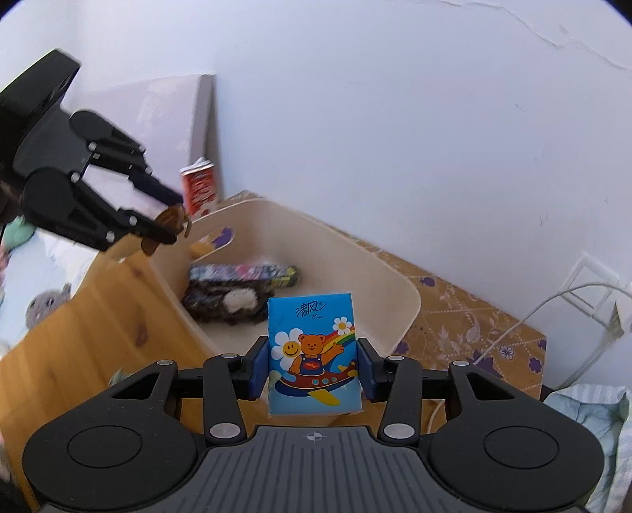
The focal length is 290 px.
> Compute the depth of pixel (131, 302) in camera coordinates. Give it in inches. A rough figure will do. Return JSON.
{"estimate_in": 16}
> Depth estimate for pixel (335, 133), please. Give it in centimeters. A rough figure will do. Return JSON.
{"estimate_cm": 47}
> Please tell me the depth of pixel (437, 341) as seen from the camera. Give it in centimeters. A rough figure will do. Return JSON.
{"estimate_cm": 39}
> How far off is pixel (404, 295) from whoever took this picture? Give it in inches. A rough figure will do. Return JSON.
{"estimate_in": 12}
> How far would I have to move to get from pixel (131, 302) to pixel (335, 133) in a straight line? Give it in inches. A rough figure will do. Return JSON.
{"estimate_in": 18}
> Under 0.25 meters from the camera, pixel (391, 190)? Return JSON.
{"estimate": false}
